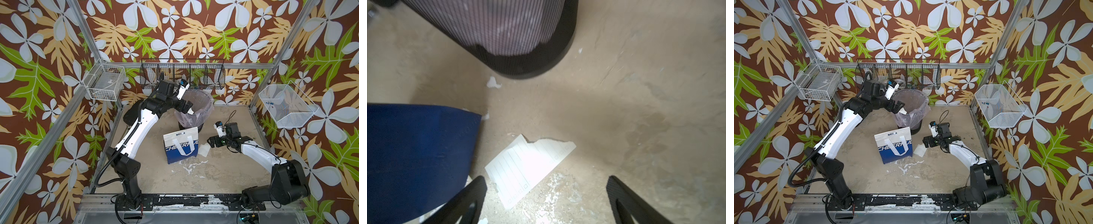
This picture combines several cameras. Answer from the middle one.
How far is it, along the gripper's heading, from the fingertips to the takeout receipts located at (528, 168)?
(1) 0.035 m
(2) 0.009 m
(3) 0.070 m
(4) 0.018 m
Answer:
3
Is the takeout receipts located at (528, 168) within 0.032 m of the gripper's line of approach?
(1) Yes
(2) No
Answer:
2
